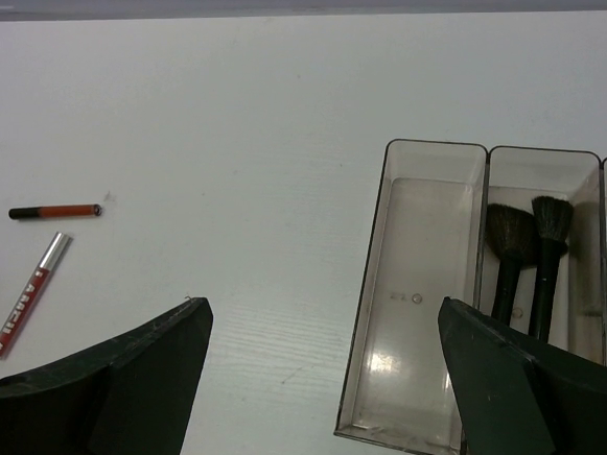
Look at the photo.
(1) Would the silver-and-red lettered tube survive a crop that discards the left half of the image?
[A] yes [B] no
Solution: B
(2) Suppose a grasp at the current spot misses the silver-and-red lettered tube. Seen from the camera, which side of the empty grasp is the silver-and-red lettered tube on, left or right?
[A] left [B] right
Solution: A
